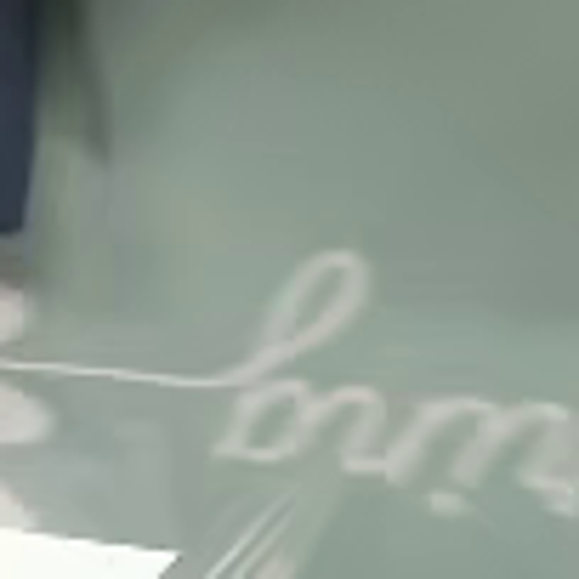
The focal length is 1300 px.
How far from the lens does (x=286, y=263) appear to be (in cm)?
23.1

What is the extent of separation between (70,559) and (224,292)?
0.07 metres

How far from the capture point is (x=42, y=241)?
0.818ft

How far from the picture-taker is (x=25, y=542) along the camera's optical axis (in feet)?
0.89

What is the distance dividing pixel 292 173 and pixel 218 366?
39 millimetres

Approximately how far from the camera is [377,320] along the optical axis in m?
0.23

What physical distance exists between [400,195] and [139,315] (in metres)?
0.06

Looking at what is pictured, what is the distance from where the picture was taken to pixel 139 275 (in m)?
0.24

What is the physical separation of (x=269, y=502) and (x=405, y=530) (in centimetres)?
2.7

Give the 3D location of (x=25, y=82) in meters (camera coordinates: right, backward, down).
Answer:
(-0.046, -0.235, -0.036)

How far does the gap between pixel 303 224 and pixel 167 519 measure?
0.224ft

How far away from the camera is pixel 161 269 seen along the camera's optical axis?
0.24 meters

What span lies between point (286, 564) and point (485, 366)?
5.9 centimetres

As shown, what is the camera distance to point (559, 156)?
0.680 feet

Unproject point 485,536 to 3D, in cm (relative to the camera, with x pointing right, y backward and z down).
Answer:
(3.5, -22.8, 4.4)

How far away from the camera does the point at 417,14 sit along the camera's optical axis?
0.691 feet

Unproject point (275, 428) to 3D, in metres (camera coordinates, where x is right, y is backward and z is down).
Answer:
(-0.003, -0.240, 0.026)

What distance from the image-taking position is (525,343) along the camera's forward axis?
0.22 m
